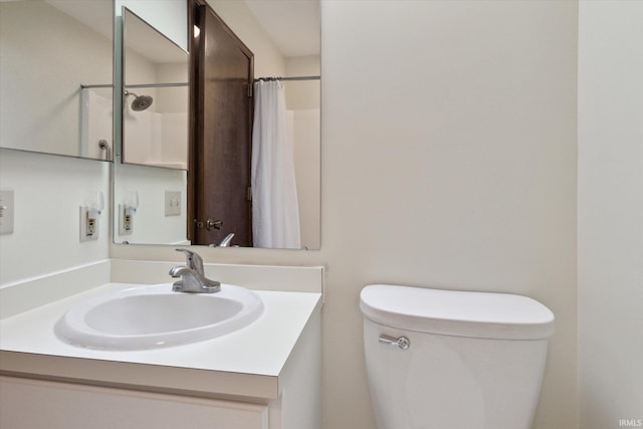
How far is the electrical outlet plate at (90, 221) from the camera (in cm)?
105.8
